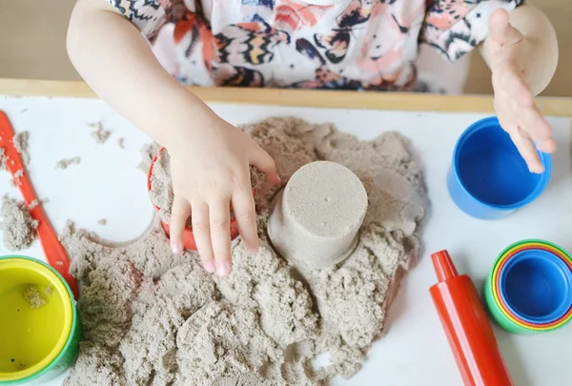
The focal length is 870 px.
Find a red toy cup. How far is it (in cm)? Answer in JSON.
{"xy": [187, 230], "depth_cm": 56.0}
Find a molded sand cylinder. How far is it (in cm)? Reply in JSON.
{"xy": [318, 214], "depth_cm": 54.5}
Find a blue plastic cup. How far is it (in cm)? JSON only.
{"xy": [492, 172], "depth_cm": 61.1}
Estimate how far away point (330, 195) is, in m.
0.550
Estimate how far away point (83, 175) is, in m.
0.601
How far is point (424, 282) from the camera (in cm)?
59.1
